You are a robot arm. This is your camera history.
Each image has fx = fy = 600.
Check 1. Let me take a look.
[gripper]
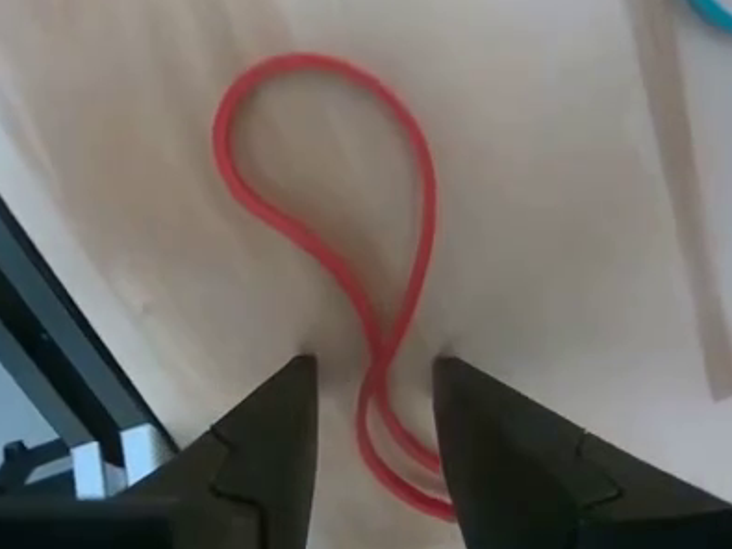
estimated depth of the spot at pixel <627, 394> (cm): 12.0
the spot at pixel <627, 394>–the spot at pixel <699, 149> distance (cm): 4.8
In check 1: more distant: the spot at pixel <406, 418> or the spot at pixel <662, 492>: spot at pixel <406, 418>
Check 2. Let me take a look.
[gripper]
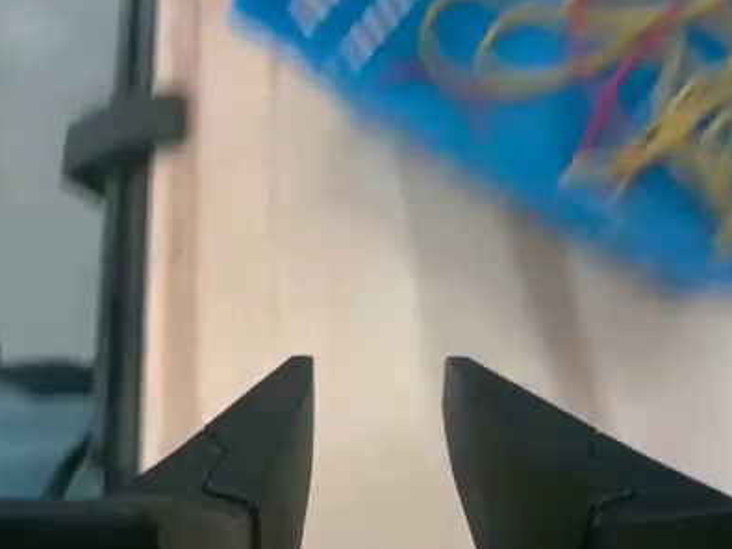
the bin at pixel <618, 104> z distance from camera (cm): 18.1
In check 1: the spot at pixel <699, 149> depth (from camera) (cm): 9.8
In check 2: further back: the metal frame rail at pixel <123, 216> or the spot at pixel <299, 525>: metal frame rail at pixel <123, 216>
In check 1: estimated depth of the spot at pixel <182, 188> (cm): 9.7
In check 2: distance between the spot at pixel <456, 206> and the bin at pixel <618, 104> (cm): 5.5
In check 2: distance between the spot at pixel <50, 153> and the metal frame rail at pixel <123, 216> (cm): 145.0
